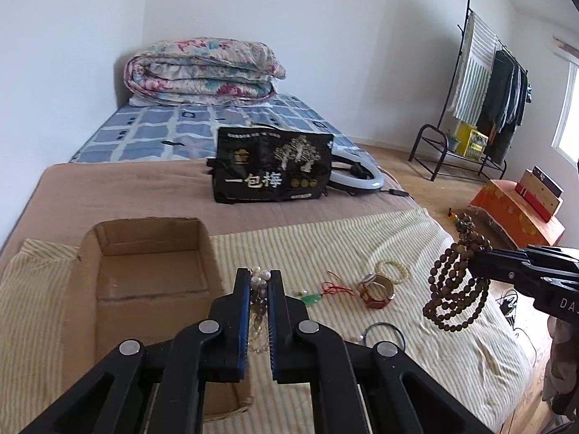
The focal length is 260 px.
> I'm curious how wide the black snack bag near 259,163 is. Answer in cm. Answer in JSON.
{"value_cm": 14.5}
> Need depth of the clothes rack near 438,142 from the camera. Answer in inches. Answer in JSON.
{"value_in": 66.9}
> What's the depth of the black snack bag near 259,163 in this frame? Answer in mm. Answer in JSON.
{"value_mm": 469}
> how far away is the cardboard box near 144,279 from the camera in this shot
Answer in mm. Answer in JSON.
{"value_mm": 314}
